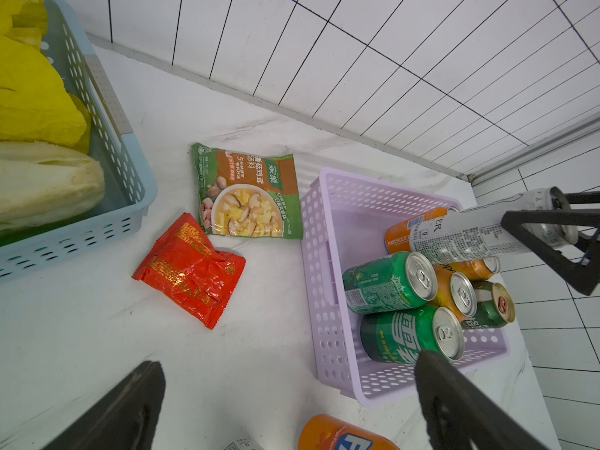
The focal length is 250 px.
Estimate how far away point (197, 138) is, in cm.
34.8
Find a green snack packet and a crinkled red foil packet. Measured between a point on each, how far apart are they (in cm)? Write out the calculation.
Green snack packet: pixel (248, 185), depth: about 34.6 cm
Crinkled red foil packet: pixel (196, 274), depth: about 27.0 cm
Offset across the image: about 11.2 cm
Depth offset = 34.6 - 27.0 = 7.6 cm
Distance = sqrt(offset across the image^2 + depth offset^2) = sqrt(11.2^2 + 7.6^2) = 13.5 cm
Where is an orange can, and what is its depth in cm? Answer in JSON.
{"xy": [328, 433], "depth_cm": 25.4}
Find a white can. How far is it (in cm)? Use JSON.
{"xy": [461, 236], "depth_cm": 30.0}
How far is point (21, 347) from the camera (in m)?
0.21
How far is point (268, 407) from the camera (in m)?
0.28
